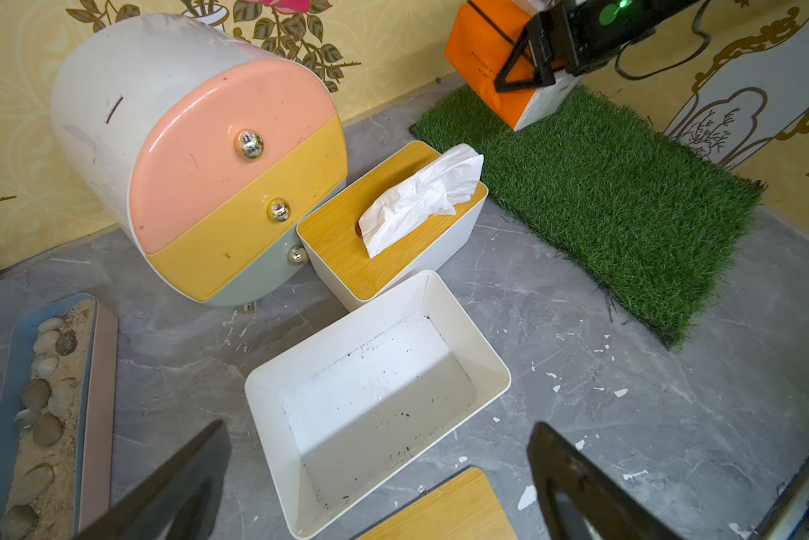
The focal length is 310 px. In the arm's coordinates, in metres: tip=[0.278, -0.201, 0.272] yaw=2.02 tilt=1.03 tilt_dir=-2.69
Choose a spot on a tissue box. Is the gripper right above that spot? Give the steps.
Tissue box: at (358, 276)
Spot straight below the gripper: (375, 460)
Error right in the image ≈ -0.018 m
Error up in the image ≈ 0.152 m
Image right, in the arm's axes = (cos(yaw), sin(yaw)) = (cos(2.02), sin(2.02)) = (-0.434, 0.901)
Image up, in the arm's axes = (-sin(yaw), cos(yaw)) = (-0.901, -0.434)
Move = error right * image right + error up * image up = -0.018 * (-0.434, 0.901) + 0.152 * (-0.901, -0.434) = (-0.129, -0.082) m
Goal = tip + move = (0.278, -0.201) + (-0.129, -0.082) = (0.149, -0.283) m
Distance to move = sqrt((-0.129)^2 + (-0.082)^2) = 0.153 m
Lined up (within 0.02 m)? 0.153 >= 0.02, so no
